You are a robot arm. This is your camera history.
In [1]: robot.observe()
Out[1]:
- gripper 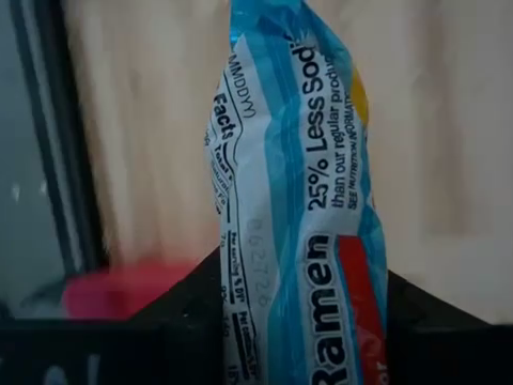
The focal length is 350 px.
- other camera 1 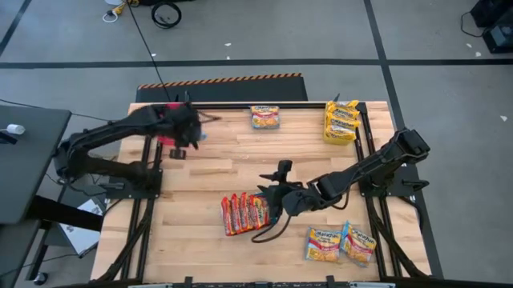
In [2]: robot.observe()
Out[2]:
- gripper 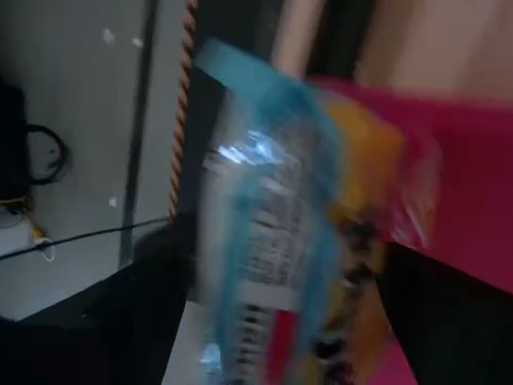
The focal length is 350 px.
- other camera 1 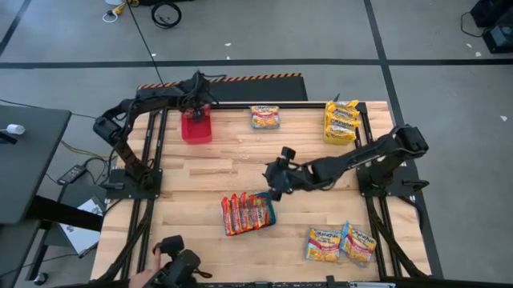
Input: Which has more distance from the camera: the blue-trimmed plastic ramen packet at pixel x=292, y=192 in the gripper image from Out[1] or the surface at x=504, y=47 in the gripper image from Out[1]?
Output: The surface at x=504, y=47 in the gripper image from Out[1]
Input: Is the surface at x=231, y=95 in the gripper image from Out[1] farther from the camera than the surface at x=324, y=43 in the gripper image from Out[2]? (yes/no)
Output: No
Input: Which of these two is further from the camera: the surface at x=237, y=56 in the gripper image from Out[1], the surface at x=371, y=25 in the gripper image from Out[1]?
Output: The surface at x=371, y=25 in the gripper image from Out[1]
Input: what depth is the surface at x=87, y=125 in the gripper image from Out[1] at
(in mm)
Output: Around 334 millimetres
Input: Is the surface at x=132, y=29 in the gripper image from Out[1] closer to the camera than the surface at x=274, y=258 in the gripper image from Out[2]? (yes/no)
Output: No
